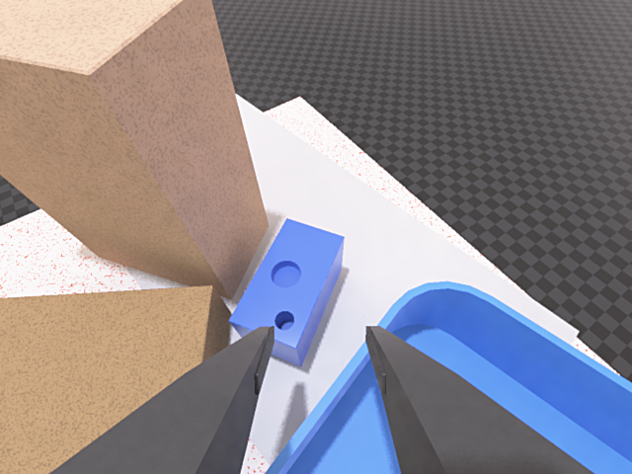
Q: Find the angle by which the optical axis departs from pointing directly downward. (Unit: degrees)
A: 33 degrees.
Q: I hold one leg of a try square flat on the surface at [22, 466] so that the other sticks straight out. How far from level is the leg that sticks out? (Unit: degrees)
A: 90 degrees.
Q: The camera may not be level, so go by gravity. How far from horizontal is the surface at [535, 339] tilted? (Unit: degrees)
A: 89 degrees.
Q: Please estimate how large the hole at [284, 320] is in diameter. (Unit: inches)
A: 0.5 inches.
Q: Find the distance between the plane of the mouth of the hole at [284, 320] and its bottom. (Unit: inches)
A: 0.7 inches.
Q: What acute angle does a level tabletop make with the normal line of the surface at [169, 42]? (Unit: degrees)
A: 0 degrees.
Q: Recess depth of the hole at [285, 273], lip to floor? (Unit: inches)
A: 0.3 inches.
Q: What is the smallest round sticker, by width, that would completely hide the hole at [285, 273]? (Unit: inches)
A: 0.8 inches.
